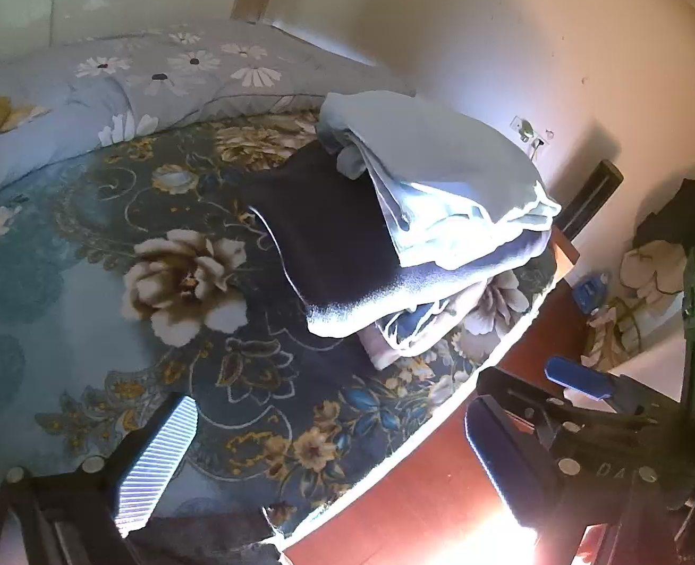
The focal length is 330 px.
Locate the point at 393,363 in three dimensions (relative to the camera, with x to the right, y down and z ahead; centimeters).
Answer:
(5.6, 9.7, 38.1)

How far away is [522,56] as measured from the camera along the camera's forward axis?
1417 mm

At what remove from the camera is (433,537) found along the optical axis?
2.087ft

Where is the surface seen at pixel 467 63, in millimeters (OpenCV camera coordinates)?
(817, -1459, 1712)

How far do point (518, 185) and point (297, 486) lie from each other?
13.85 inches

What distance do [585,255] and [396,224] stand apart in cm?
191.2

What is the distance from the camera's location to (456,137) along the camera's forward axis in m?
0.28

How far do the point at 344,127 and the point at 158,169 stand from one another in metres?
0.37

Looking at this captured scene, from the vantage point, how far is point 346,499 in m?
0.28

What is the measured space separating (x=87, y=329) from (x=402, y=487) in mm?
767

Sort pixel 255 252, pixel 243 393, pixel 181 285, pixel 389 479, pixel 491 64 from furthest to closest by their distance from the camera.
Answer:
pixel 491 64, pixel 389 479, pixel 255 252, pixel 181 285, pixel 243 393

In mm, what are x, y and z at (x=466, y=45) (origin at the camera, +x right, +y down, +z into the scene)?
(818, -1580, 1646)

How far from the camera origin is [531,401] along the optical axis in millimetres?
126

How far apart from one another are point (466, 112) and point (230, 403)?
2230 mm

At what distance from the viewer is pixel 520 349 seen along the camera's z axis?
1193mm

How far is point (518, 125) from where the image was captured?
5.401ft

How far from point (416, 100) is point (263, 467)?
0.39 metres

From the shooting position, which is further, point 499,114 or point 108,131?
point 499,114

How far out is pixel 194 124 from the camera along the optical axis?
1.786 ft

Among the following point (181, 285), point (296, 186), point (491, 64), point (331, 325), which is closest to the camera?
point (331, 325)

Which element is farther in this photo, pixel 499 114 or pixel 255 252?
pixel 499 114

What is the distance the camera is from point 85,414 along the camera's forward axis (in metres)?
0.22

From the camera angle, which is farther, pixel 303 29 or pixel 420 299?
pixel 303 29
